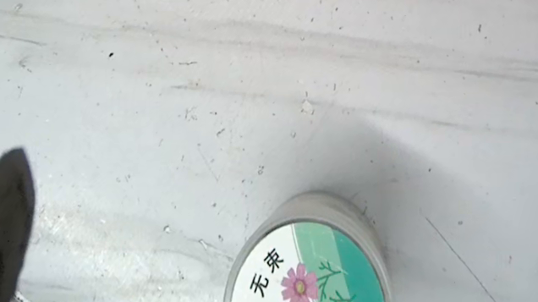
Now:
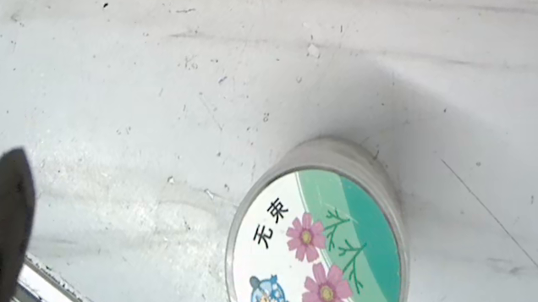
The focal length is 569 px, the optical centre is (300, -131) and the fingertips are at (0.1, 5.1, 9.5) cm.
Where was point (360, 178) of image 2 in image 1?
[351, 232]
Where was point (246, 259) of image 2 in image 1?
out of view
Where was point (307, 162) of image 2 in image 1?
[301, 215]
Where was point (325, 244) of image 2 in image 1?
[317, 294]
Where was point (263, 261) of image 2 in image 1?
out of view
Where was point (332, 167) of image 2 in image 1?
[324, 220]
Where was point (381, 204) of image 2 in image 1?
[370, 257]
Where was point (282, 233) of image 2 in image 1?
[277, 283]
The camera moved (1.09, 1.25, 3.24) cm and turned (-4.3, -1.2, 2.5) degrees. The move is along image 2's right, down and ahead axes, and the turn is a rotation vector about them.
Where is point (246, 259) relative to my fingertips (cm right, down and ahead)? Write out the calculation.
Same point in image 1: out of view, so can't triangulate
Estimated depth ≈ 25.8 cm
Right of the camera ≈ -2.4 cm
Down from the camera ≈ 16.5 cm
Offset = (right, down, depth) − fingertips = (-2.4, 16.5, 25.8) − (0.1, 5.1, 9.5) = (-2.5, 11.4, 16.3) cm
Between the fingers? no
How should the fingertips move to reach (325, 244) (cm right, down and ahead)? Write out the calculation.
Same point in image 1: (317, 294)
Lens distortion: small
Corrected for the turn = (317, 294) rotated by (4.3, 1.2, -2.5) degrees = (344, 230)
Parallax in x = 344 − 325 = 19 px
Pixels from centre = 344 − 300 = 44 px
Depth = (focal length × move right − pixels from centre × move ahead) / parallax = (569 × 1.09 − 44 × 3.24) / 19 = (620.21 − 142.56) / 19 = 477.65 / 19 = 25.1 cm
Right of the camera ≈ 1.1 cm
Down from the camera ≈ 15.5 cm
Offset = (right, down, depth) − fingertips = (1.1, 15.5, 25.1) − (0.1, 5.1, 9.5) = (1.0, 10.4, 15.6) cm
Between the fingers? no
